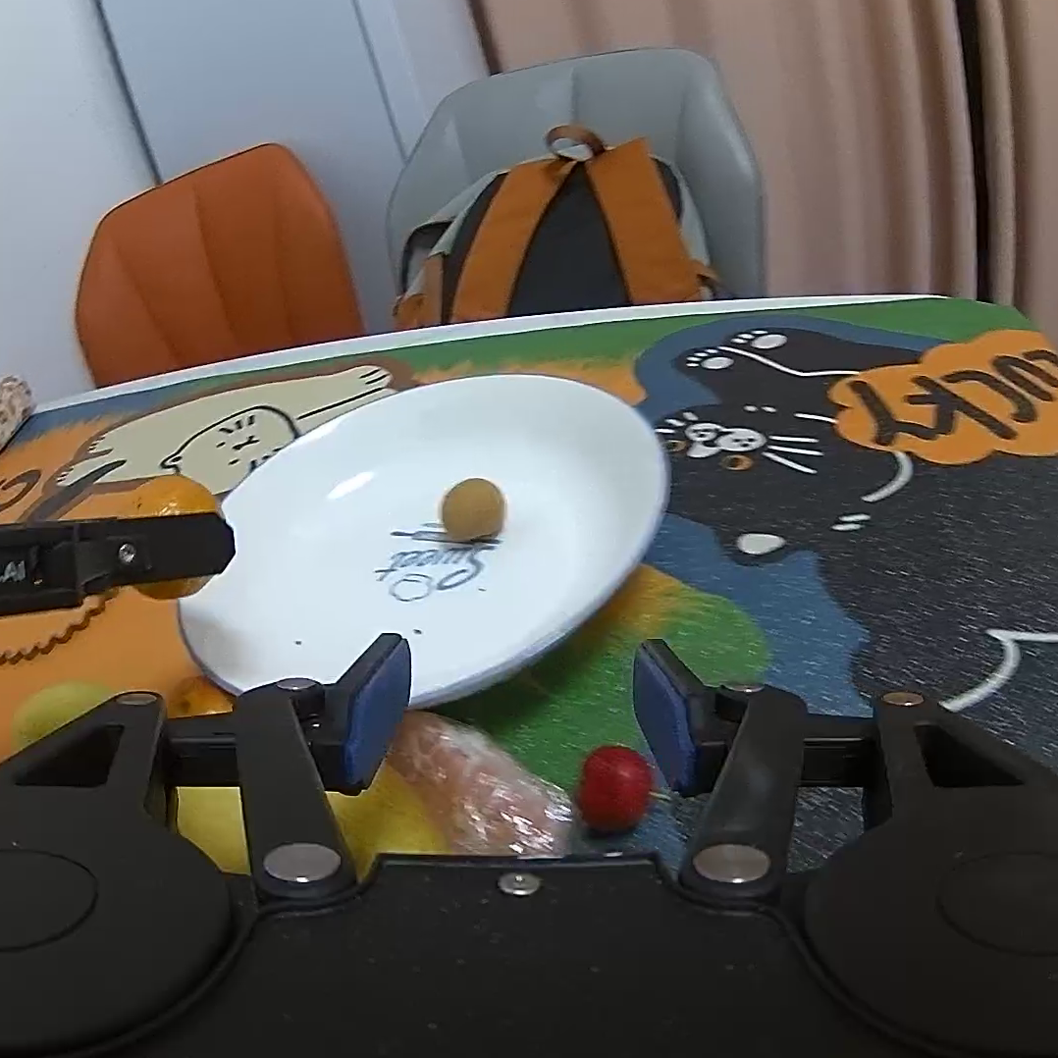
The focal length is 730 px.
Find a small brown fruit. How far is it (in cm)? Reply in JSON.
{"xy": [473, 507], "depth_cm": 30.6}
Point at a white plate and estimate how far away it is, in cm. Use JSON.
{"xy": [342, 553], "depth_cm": 33.3}
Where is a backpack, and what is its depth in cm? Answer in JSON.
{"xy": [593, 224], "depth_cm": 73.0}
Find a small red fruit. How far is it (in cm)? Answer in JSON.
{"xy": [614, 778], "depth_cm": 19.0}
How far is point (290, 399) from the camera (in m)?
0.520
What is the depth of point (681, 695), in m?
0.104
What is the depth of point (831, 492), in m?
0.296
